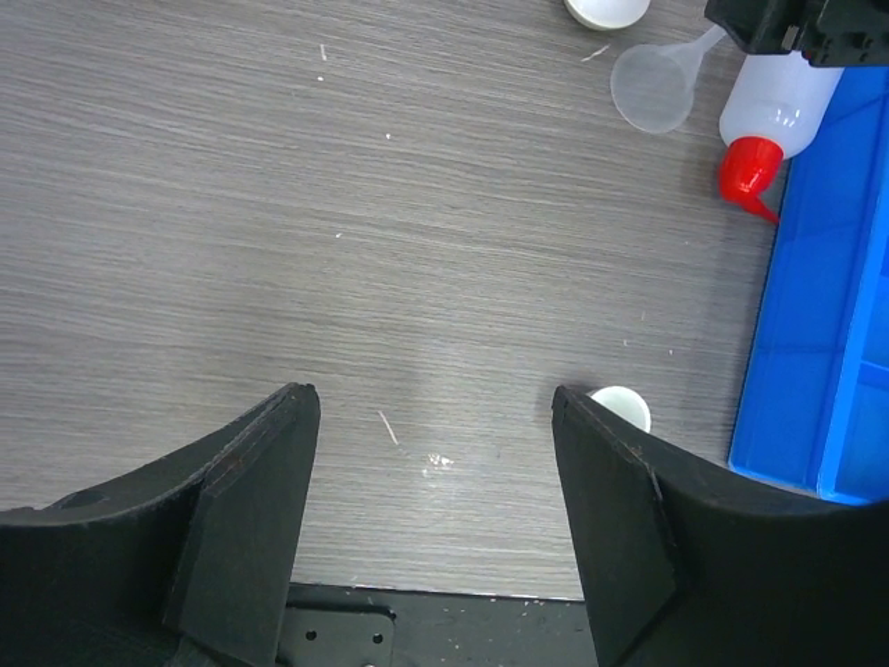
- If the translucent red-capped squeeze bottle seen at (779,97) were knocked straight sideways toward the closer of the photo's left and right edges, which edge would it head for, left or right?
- right
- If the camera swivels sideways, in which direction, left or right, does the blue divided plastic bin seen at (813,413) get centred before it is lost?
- right
